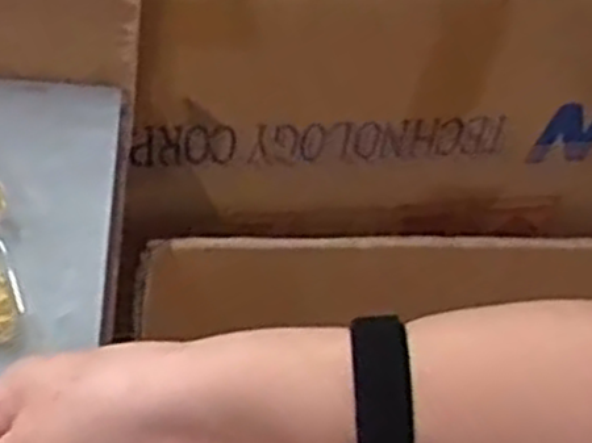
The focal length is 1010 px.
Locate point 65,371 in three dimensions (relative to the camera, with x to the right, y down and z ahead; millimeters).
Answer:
(-91, 59, 385)

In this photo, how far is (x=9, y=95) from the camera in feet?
2.029

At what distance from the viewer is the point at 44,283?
1.683ft

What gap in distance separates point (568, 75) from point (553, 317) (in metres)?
0.421

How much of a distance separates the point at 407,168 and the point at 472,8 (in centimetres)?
14.4

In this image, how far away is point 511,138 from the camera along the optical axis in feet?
2.595

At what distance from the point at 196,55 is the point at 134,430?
0.370 m

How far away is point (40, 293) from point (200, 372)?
0.171 meters

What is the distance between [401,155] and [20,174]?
31.9 centimetres

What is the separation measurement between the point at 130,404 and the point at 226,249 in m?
0.282

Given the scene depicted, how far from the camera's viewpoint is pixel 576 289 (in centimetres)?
70.2

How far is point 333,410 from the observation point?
36.2 cm

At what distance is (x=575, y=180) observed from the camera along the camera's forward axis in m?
0.843

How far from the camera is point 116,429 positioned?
1.207 feet

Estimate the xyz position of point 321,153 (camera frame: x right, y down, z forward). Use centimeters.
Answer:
(1.8, -5.0, 76.0)

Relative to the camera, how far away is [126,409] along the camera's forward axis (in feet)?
1.206

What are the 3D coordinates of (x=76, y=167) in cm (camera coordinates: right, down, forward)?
(-12.8, -3.1, 58.5)

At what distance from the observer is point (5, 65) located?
629 mm
